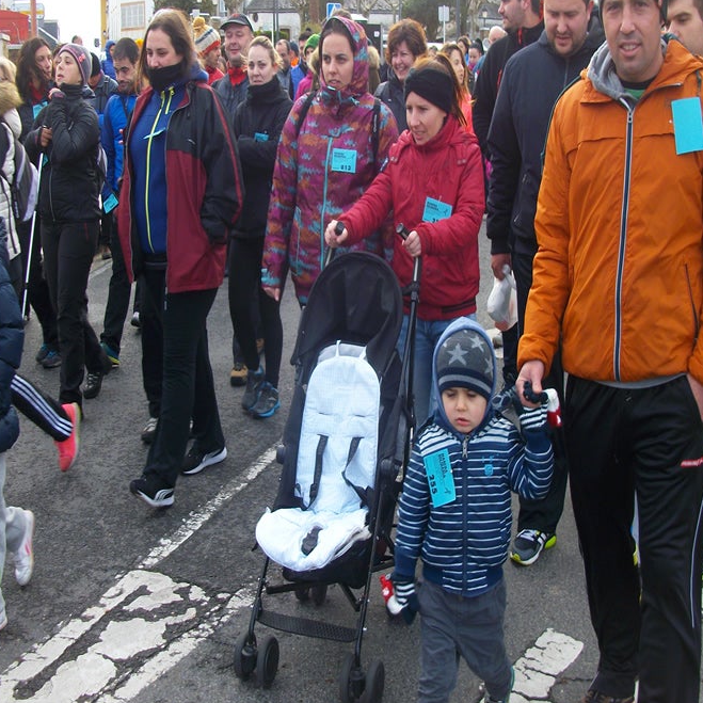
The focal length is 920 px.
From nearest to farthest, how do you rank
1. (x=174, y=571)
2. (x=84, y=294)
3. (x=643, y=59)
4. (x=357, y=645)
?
(x=643, y=59), (x=357, y=645), (x=174, y=571), (x=84, y=294)

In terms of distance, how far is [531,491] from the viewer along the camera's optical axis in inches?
110

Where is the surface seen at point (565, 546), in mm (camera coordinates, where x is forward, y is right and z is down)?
(4268, 984, 895)

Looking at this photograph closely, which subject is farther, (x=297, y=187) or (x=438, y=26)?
(x=438, y=26)

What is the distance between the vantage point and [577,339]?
8.89ft

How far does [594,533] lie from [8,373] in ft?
7.42

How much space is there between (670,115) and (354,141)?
2301 mm

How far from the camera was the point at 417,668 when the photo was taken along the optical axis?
343cm

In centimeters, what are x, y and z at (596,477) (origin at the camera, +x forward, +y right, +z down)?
(279, 74, 38)

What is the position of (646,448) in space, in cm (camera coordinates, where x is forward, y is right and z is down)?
(263, 84, 27)

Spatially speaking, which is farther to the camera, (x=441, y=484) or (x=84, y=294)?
(x=84, y=294)

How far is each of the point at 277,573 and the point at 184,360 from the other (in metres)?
1.21

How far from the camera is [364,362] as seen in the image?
144 inches

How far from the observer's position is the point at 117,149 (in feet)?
22.7

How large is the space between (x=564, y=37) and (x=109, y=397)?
391 centimetres

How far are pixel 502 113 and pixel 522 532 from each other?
191 centimetres

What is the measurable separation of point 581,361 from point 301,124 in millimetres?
2589

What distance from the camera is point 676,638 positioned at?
260cm

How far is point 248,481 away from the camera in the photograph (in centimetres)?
499

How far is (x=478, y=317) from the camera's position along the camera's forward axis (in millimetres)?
7839

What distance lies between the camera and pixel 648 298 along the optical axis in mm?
2540

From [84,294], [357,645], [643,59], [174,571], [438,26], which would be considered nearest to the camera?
[643,59]
